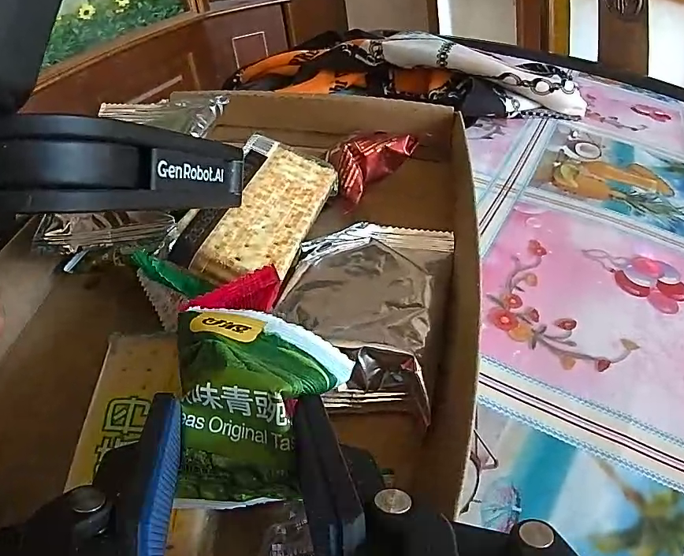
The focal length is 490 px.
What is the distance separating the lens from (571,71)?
48.3 cm

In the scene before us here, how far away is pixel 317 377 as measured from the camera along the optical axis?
4.61 inches

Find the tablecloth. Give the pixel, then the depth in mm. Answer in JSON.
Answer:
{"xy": [634, 330], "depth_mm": 190}

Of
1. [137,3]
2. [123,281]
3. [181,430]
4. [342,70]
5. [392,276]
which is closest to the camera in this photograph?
[181,430]

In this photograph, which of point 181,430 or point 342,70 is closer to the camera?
point 181,430

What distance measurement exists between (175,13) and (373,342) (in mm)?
1310

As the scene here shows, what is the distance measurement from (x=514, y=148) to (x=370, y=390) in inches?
9.53

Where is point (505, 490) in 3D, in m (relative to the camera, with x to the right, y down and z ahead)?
(0.057, 0.068, 0.143)

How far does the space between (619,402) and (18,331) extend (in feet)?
0.88

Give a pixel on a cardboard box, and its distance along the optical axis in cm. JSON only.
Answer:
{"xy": [465, 290], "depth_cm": 17.4}

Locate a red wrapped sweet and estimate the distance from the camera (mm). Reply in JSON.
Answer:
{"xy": [370, 160], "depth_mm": 246}

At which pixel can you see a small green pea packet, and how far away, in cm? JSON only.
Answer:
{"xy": [240, 408], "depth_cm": 10.9}

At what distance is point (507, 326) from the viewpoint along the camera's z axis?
0.20 metres

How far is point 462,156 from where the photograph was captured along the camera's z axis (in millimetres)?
242

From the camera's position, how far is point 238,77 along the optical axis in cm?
47.6

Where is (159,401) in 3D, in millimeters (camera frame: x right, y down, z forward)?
(-41, 29, 103)

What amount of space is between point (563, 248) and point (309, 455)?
7.71 inches

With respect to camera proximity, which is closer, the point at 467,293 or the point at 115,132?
the point at 115,132

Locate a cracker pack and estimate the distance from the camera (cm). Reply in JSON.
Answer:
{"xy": [272, 211], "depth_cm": 19.8}

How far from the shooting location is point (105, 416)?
138mm

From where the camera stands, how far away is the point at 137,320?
0.20 meters

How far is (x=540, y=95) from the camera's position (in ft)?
1.16
